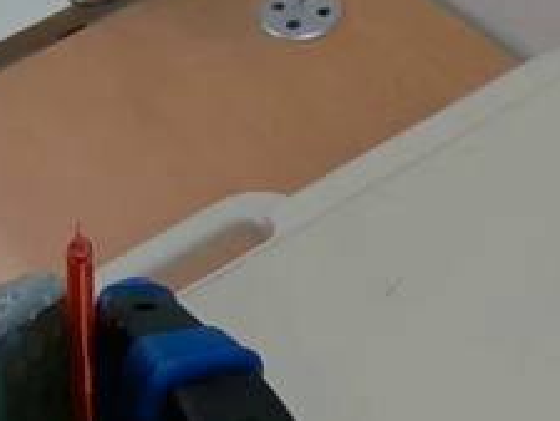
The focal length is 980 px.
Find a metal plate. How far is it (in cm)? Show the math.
Pixel: (292, 16)
Edge pixels: (262, 12), (342, 12)
Apparent span = 342 - 262 = 80 px
Physical span: about 7.2 cm
Depth = focal length * physical span / apparent span = 980 * 7.2 / 80 = 88.2 cm
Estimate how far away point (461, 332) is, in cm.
41.3
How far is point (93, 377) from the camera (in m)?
0.13
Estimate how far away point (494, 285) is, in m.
0.42
